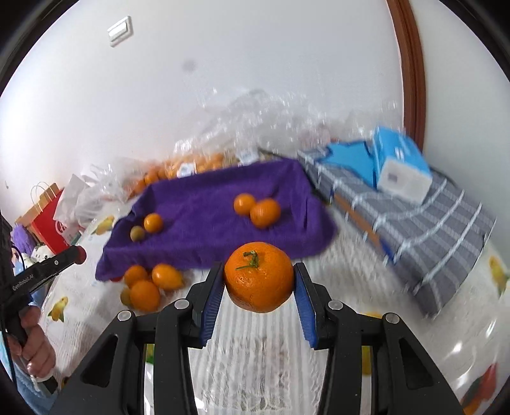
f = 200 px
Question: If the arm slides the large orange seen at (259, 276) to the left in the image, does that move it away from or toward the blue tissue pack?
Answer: Away from

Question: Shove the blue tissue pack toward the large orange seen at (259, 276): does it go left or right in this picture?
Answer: Left

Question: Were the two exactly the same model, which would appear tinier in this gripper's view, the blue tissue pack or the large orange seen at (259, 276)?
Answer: The blue tissue pack

